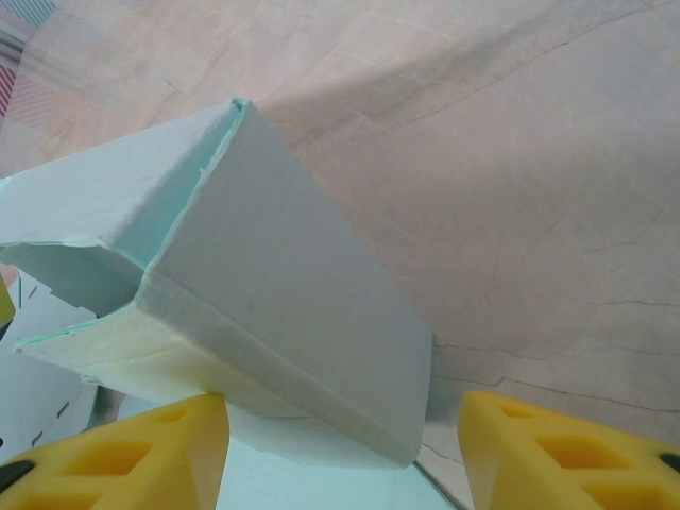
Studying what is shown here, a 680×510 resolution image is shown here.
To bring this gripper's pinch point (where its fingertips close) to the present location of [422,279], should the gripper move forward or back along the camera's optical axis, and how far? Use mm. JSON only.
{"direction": "forward", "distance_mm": 59}

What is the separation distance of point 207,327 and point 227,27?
0.904 feet

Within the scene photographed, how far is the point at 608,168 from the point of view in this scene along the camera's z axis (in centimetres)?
12.3

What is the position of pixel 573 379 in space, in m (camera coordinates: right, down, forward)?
(0.067, 0.035, 0.117)

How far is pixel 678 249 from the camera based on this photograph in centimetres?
10.9

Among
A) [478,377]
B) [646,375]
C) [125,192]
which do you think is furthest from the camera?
[478,377]

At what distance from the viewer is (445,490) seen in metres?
0.13

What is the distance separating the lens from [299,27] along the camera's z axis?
23.2 centimetres

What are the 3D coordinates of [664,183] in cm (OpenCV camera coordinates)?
(9.1, -2.0, 11.4)

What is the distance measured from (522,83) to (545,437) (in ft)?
0.40

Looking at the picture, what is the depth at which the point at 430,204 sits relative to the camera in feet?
0.51

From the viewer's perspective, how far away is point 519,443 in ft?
0.22

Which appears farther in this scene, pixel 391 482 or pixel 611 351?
pixel 391 482

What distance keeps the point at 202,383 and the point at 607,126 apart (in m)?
0.13

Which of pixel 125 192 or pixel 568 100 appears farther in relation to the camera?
pixel 568 100

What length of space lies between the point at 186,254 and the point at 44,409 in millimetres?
351

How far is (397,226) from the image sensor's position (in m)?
0.16

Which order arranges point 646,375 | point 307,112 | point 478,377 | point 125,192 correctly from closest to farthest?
point 125,192 → point 646,375 → point 478,377 → point 307,112

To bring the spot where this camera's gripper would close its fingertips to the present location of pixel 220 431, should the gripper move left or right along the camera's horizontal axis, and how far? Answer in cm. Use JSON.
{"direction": "left", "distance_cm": 2.6}

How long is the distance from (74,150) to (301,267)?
0.43m

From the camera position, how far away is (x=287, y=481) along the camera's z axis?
169mm

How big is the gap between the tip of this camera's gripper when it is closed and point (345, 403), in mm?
2

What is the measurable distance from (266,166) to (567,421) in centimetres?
7.4

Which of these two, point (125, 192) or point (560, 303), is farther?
point (560, 303)

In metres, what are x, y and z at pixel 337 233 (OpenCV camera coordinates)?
(0.001, -0.006, 0.102)

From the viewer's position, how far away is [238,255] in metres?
0.07

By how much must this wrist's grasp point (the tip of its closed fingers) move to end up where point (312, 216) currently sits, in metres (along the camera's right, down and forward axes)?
(-0.007, -0.044, 0.002)
